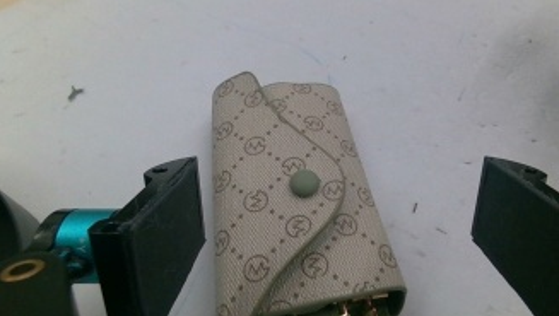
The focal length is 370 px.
Determine whether the pouch at pixel (300, 216) is located at a distance greater than 8.5cm from the camera. Not visible? Then just say missing.
yes

Checking: how far is the spot at (45, 106) from the spot at (171, 212), in centimetres? Tell me briefly.
It's about 13.9cm.

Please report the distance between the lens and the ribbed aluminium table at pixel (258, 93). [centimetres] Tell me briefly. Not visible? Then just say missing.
missing

What depth would a depth sensor at the camera report for the spot at (125, 26), in centimetres? Tell me briefly.
Roughly 22.7cm.

